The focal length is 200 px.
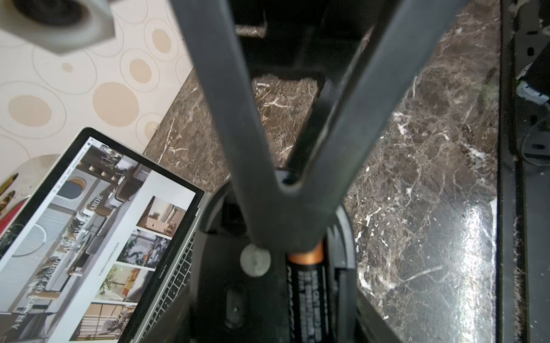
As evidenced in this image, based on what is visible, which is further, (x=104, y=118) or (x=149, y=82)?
(x=149, y=82)

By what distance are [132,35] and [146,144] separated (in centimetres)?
26.9

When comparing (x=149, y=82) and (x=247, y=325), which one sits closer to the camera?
(x=247, y=325)

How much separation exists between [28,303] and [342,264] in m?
0.39

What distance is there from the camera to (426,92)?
332 mm

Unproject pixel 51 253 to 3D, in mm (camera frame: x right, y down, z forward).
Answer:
(-286, 98, 252)

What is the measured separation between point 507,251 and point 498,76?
235mm

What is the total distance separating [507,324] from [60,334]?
526 mm

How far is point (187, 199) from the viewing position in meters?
0.37

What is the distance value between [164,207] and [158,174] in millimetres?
55

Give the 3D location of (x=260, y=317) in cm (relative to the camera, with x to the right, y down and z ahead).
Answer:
(-0.5, 4.5, 6.6)

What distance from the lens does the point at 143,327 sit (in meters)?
0.33

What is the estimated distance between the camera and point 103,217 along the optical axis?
0.941 ft

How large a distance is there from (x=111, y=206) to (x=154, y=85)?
42.2 cm

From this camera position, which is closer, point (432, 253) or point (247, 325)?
point (247, 325)

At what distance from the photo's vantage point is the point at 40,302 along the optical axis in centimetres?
24.9

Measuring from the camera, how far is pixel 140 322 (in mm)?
339

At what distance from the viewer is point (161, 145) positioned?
0.54 m

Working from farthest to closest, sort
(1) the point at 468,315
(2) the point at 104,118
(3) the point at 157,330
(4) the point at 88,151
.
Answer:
1. (2) the point at 104,118
2. (4) the point at 88,151
3. (1) the point at 468,315
4. (3) the point at 157,330

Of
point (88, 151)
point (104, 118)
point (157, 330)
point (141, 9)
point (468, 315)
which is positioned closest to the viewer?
point (157, 330)

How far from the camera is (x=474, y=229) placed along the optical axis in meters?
0.24

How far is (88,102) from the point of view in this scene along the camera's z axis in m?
0.47

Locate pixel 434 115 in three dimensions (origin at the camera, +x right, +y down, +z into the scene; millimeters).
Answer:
(241, -80, 313)
